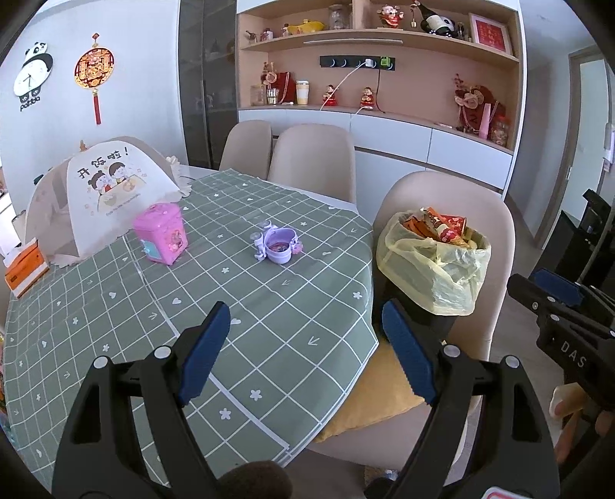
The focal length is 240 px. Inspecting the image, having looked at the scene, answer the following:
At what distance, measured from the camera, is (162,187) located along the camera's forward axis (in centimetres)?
58.8

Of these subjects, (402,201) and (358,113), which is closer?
(402,201)

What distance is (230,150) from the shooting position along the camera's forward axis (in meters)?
1.328

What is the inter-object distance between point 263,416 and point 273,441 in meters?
0.032

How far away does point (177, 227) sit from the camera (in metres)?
0.386

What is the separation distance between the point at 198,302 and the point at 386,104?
1415mm

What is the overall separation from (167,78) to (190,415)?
245.3cm

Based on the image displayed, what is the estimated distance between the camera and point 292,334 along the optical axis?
11.34 inches

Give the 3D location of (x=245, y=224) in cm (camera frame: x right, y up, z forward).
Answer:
(-13.0, 4.4, 49.8)

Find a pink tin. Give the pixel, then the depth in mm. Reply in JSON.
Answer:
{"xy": [161, 237], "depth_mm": 350}

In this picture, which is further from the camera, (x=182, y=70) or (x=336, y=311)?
(x=182, y=70)

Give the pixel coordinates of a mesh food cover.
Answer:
(104, 192)

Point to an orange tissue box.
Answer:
(24, 265)

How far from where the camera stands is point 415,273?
36.7 cm

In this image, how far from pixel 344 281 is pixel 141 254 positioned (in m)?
0.408

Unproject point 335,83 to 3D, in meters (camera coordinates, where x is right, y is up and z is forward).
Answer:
(0.196, 1.050, 1.261)

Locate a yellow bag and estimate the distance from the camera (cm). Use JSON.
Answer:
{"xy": [434, 265], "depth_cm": 34.0}

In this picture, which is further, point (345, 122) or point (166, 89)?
point (166, 89)

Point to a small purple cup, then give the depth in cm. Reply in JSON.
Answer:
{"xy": [279, 245], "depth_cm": 39.5}

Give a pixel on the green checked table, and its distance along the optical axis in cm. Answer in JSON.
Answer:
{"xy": [197, 286], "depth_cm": 35.0}

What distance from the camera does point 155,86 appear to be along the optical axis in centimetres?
144.0

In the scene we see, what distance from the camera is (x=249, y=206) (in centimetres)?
57.0

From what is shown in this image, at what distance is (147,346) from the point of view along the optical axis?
24.8 cm
